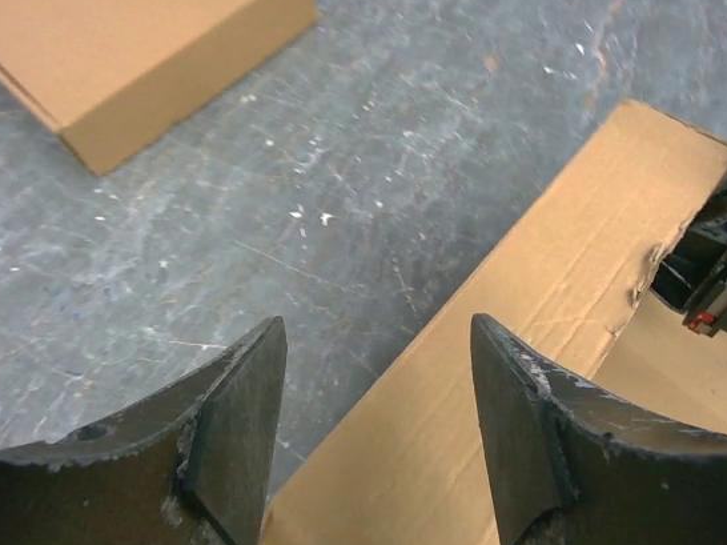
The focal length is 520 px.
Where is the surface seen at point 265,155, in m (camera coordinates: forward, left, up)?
(0.450, 0.085, 0.102)

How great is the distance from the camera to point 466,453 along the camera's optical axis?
0.581 feet

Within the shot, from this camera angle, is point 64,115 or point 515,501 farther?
point 64,115

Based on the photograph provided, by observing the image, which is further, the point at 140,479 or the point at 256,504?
the point at 256,504

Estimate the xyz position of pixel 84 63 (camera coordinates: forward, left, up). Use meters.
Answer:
(0.403, 0.217, 0.163)

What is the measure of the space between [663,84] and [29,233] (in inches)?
23.01

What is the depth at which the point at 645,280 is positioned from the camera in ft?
0.684

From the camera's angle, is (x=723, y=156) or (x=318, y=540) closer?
(x=318, y=540)

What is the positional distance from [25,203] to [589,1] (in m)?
0.571

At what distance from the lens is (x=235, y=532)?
98mm

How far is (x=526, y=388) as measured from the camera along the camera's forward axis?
0.302 ft

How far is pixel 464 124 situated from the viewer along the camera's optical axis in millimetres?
467

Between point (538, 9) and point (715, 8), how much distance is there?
0.639 ft

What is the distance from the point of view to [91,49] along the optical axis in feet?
1.341

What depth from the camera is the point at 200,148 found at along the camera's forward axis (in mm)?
451

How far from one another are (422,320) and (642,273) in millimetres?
204

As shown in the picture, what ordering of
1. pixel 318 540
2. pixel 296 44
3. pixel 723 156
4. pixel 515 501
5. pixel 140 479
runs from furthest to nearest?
pixel 296 44 → pixel 723 156 → pixel 318 540 → pixel 515 501 → pixel 140 479

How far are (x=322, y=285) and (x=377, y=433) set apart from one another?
233 millimetres

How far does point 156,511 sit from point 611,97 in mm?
530

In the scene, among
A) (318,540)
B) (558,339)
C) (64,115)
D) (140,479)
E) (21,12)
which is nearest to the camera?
(140,479)

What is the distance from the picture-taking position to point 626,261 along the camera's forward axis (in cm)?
21.4

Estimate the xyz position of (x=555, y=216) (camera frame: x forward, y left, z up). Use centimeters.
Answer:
(22.6, -8.5, 2.5)

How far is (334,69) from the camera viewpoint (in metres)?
0.486
